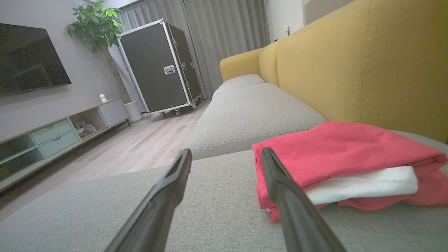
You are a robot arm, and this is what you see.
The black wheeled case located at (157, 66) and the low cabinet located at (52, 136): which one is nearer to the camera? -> That would be the low cabinet.
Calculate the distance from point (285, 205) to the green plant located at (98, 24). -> Best guess: 11.7 ft.
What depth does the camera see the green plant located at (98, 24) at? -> Roughly 8.2 ft from the viewpoint.
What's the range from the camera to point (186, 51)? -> Its depth is about 9.6 ft.
